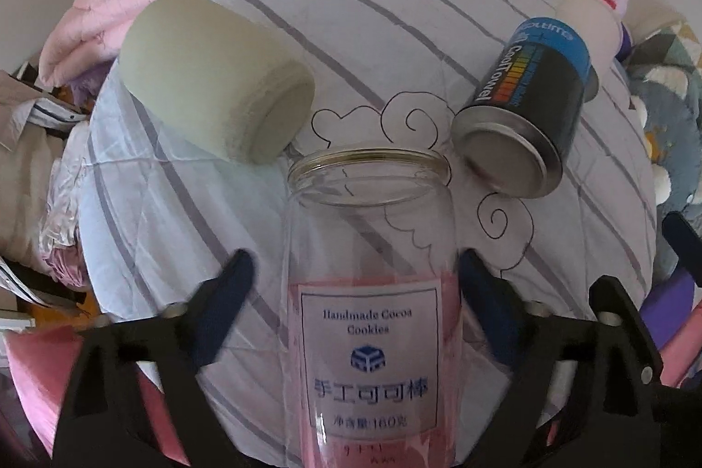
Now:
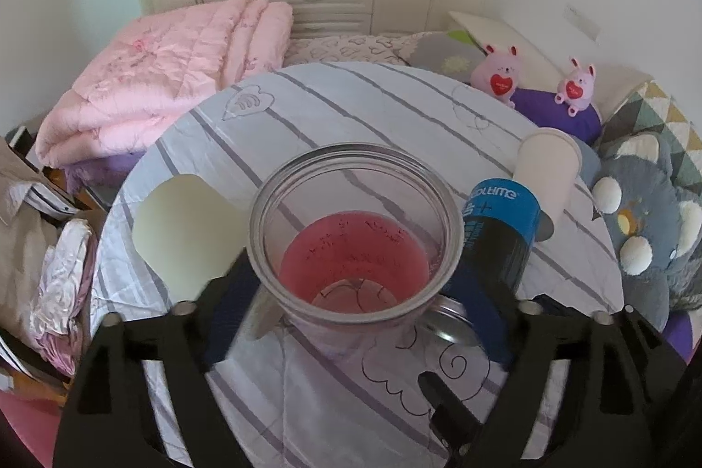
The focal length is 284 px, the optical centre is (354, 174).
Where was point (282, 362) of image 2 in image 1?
[285, 200]
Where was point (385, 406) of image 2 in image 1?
[412, 266]
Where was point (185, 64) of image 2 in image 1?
out of view
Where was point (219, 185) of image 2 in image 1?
hidden
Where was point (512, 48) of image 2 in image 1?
out of view
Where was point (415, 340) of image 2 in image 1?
[450, 180]
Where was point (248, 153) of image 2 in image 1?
out of view
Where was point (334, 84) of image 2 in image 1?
out of view
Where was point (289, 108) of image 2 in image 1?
out of view
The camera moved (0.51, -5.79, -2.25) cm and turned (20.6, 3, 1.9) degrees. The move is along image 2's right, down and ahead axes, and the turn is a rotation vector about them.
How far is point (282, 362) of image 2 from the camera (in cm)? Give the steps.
Same point in image 1: (285, 200)
Lens distortion: too large to triangulate
Depth: about 15.1 cm
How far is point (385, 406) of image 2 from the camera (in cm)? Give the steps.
Same point in image 1: (412, 266)
Lens distortion: too large to triangulate
Depth: about 13.5 cm
